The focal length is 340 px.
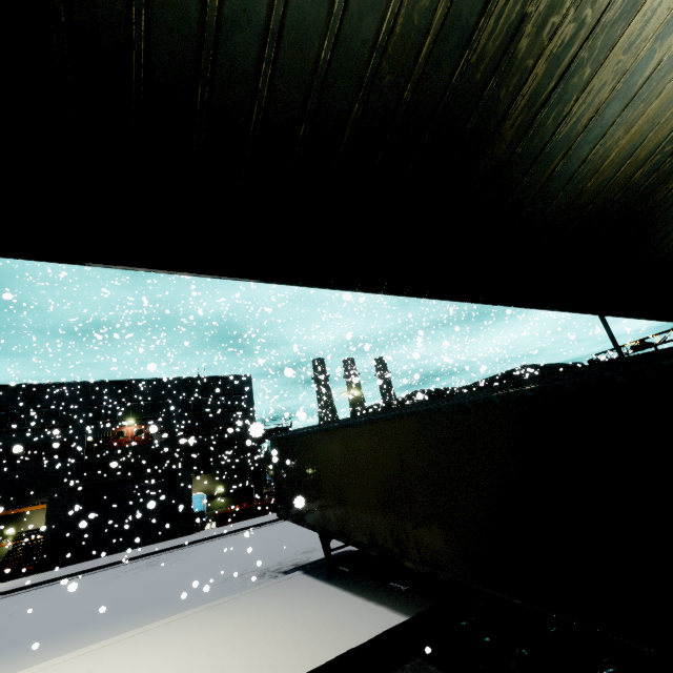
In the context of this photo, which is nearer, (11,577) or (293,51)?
(293,51)

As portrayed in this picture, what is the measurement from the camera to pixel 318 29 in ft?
9.41

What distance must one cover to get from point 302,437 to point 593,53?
9.91m

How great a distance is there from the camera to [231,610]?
27.1 ft

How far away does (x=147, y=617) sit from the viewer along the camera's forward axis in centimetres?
980

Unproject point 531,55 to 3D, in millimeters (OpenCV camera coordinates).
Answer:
(2114, -3048, 3646)

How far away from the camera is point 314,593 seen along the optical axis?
823 cm

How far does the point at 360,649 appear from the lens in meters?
5.53

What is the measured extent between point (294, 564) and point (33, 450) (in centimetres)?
3023

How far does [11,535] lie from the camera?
26781mm

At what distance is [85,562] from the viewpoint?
22.2 metres

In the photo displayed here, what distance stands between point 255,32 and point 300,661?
8.13 m

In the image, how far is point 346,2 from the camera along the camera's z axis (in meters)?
2.81

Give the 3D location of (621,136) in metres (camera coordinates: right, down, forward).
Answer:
(4.18, -2.93, 4.92)

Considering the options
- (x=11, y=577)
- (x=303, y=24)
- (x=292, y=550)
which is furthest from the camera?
(x=11, y=577)

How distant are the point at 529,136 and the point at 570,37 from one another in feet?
3.16

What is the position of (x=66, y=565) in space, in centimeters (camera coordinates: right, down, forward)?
(-1761, 1493, 2197)

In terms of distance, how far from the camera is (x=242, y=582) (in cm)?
1147

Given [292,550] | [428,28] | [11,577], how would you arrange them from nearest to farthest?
[428,28] → [292,550] → [11,577]

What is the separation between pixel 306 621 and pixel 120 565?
19.0m

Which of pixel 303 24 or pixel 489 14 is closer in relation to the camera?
pixel 303 24

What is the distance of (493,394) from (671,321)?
11.9m

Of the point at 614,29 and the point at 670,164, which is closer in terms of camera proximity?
the point at 614,29
